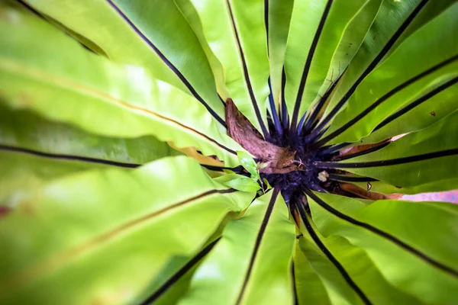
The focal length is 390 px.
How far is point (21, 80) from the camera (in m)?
0.387
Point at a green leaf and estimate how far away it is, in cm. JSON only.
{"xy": [243, 184], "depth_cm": 57.4}
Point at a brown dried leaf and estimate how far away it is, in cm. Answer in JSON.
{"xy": [258, 142], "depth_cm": 66.9}
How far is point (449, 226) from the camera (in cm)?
43.8
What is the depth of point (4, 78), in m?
0.380
